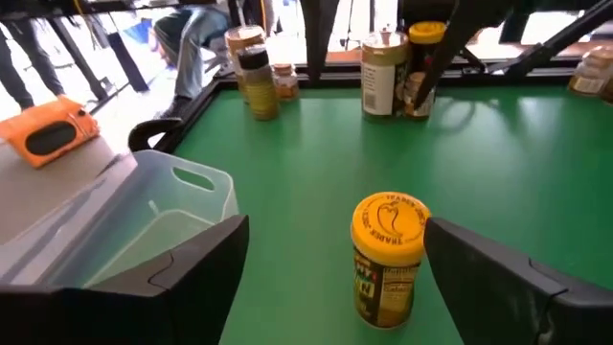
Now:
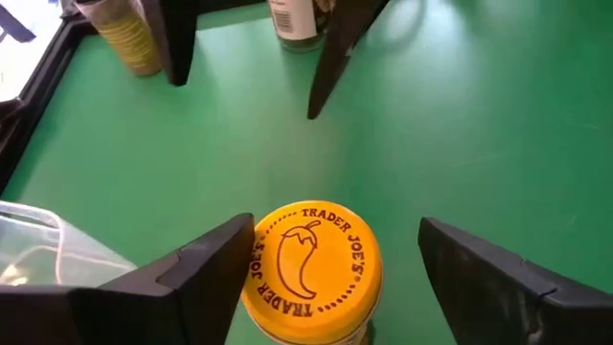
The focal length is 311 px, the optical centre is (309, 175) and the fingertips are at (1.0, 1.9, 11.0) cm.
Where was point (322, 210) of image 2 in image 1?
[397, 196]
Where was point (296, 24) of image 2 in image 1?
[378, 104]
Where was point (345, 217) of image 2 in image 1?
[411, 200]
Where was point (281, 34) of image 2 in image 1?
[365, 109]
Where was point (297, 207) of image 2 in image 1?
[383, 194]
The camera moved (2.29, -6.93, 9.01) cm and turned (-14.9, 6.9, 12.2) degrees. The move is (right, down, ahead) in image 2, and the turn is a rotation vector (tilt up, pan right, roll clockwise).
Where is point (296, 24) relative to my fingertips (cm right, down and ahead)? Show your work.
Match in image 1: (378, 104)
Lens distortion: small
Without the rotation = (378, 104) rotated by (14.9, -6.9, -12.2) degrees = (318, 3)
Disparity in x = 318 - 296 = 22 px
Pixels from centre = 318 - 309 = 9 px
Depth = (focal length * move right - pixels from centre * move ahead) / disparity = (311 * 2.29 - 9 * 9.01) / 22 = (712.19 - 81.09) / 22 = 631.1 / 22 = 28.7 cm
Right of the camera ~ -1.2 cm
Down from the camera ~ -14.1 cm
From the fingertips = (right, down, depth) - fingertips = (-1.2, -14.1, 28.7) - (1.0, 1.9, 11.0) = (-2.2, -16.0, 17.7) cm
Between the fingers? no
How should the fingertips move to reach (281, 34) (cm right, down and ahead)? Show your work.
Match in image 1: (365, 109)
Lens distortion: small
Without the rotation = (365, 109) rotated by (14.9, -6.9, -12.2) degrees = (305, 12)
Disparity in x = 305 - 281 = 24 px
Pixels from centre = 305 - 309 = -4 px
Depth = (focal length * move right - pixels from centre * move ahead) / disparity = (311 * 2.29 - (-4) * 9.01) / 24 = (712.19 - (-36.04)) / 24 = 748.23 / 24 = 31.2 cm
Right of the camera = (x - centre x) * depth / focal length = (281 - 309) * 31.2 / 311 = -2.8 cm
Down from the camera = (y - centre y) * depth / focal length = (34 - 175) * 31.2 / 311 = -14.1 cm
From the fingertips = (right, down, depth) - fingertips = (-2.8, -14.1, 31.2) - (1.0, 1.9, 11.0) = (-3.8, -16.0, 20.2) cm
Between the fingers? no
